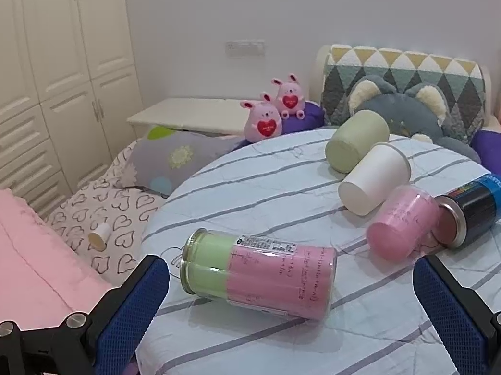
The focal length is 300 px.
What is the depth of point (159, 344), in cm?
22.6
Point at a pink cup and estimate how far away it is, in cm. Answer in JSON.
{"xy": [401, 226], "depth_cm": 28.7}
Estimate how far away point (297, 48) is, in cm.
137.7
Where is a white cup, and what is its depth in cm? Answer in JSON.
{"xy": [372, 181], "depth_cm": 36.3}
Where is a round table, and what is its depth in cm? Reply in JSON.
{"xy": [344, 360], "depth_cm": 21.2}
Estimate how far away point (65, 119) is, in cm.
142.6
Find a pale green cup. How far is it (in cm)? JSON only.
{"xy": [356, 140], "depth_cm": 45.0}
